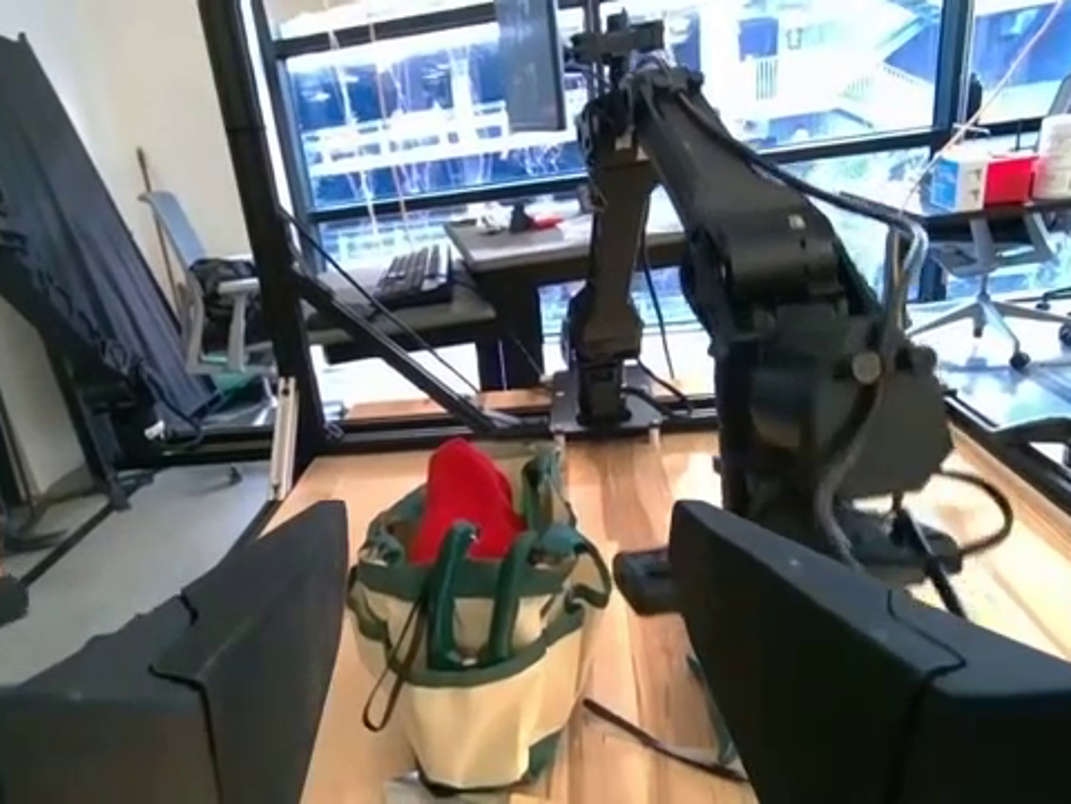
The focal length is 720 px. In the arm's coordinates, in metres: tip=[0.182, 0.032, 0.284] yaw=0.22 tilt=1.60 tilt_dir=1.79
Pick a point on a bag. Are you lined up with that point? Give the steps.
Bag: pixel (474, 615)
Going straight down, the gripper lands: below the picture
Offset right in the picture ≈ -0.027 m
Offset up in the picture ≈ 0.214 m
Picture right, in the arm's axes = (cos(yaw), sin(yaw)) = (cos(0.22), sin(0.22)) = (0.976, 0.218)
Picture up, in the arm's axes = (-sin(yaw), cos(yaw)) = (-0.218, 0.976)
Move = offset right × picture right + offset up × picture up = -0.027 × (0.976, 0.218) + 0.214 × (-0.218, 0.976) = (-0.073, 0.203) m
Goal = tip + move = (0.182, 0.032) + (-0.073, 0.203) = (0.109, 0.235) m
Distance to move = √((-0.073)² + 0.203²) = 0.216 m
Lined up (within 0.02 m)? 0.216 ≥ 0.02, so no
